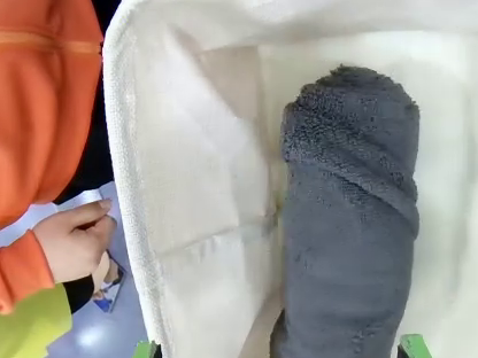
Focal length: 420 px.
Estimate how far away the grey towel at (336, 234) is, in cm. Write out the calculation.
Actual size ≈ 7.0 cm
Edges: (284, 232), (415, 239)
Size in pixels = sqrt((415 - 284)^2 + (239 - 232)^2) = 131 px
Depth = focal length * actual size / size in pixels = 420 * 7.0 / 131 = 22.4 cm
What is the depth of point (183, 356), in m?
0.23
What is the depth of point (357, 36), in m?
0.24
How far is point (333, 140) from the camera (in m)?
0.19
